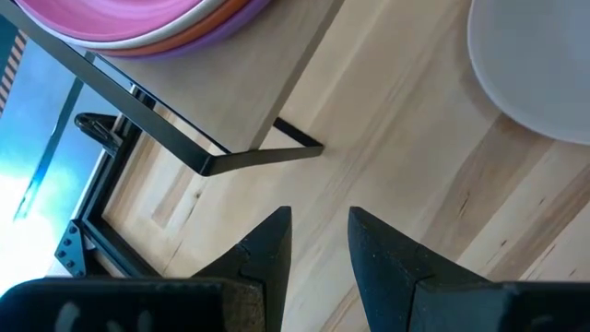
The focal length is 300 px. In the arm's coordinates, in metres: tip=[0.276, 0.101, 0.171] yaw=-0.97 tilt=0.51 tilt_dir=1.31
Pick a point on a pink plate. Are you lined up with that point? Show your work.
Pink plate: at (90, 19)
Where the gripper would land: (375, 194)
Offset right in the image ≈ -0.117 m
Offset up in the image ≈ 0.093 m
Image right, in the arm's axes = (cos(yaw), sin(yaw)) = (cos(-0.97), sin(-0.97)) = (0.565, -0.825)
Image up, in the arm's axes = (-sin(yaw), cos(yaw)) = (0.825, 0.565)
Move = offset right × image right + offset up × image up = -0.117 × (0.565, -0.825) + 0.093 × (0.825, 0.565) = (0.011, 0.149) m
New position = tip + move = (0.276, 0.101) + (0.011, 0.149) = (0.287, 0.250) m
Length of the move = √(0.011² + 0.149²) = 0.149 m
Lined up (within 0.02 m)? 0.149 ≥ 0.02, so no
